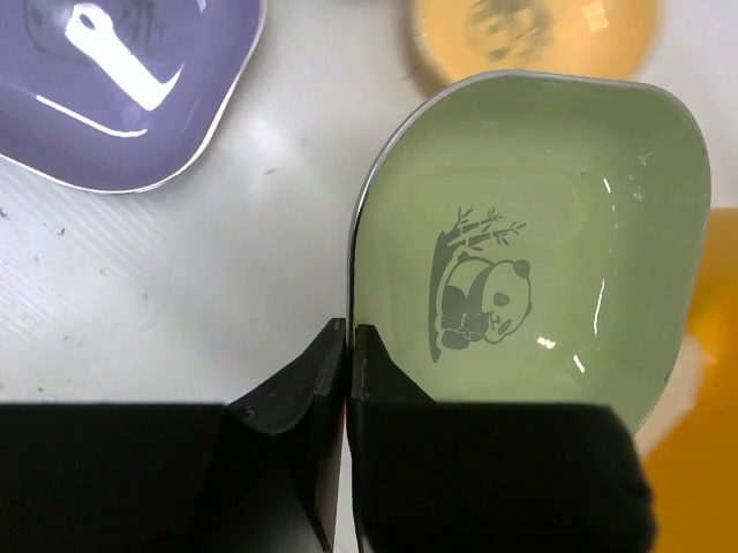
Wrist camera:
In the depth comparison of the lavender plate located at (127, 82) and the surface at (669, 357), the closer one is the surface at (669, 357).
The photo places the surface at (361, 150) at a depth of 266 millimetres.
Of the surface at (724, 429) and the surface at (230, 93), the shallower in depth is the surface at (230, 93).
